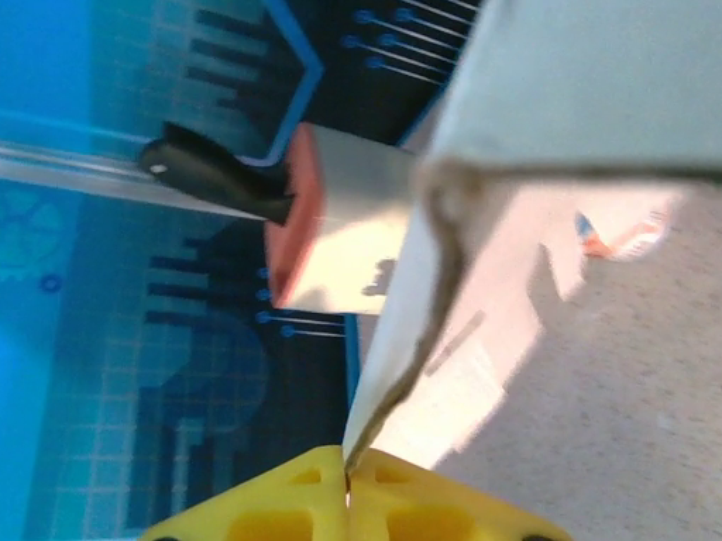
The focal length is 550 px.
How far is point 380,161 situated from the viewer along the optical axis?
465 mm

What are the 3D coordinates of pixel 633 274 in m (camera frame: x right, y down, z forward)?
(0.190, 0.002, 0.389)

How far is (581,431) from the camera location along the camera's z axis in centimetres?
41.2

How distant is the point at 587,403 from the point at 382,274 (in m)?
0.184

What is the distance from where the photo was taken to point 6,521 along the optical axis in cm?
60.5

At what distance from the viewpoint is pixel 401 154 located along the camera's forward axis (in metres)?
0.487

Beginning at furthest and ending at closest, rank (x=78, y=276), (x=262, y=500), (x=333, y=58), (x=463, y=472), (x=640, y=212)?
1. (x=78, y=276)
2. (x=333, y=58)
3. (x=463, y=472)
4. (x=640, y=212)
5. (x=262, y=500)

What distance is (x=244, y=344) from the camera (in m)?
0.804

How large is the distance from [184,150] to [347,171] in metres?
0.127

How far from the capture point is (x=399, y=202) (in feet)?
1.444

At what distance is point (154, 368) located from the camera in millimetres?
738

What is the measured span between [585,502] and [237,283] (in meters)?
0.579

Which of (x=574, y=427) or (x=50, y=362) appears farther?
(x=50, y=362)

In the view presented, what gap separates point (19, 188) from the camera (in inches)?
29.76

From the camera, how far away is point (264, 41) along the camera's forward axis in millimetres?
629

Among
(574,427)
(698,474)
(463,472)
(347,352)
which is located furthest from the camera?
(347,352)

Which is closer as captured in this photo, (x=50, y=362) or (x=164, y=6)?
(x=164, y=6)

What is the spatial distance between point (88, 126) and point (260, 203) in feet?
1.385

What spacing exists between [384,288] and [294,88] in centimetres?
35.0

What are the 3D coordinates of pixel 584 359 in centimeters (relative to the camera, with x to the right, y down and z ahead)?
(16.7, 6.7, 41.8)

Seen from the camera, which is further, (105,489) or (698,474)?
(105,489)

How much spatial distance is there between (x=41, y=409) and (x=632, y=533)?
0.646 m

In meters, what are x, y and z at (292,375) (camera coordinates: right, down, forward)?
(-0.102, 0.156, 0.816)
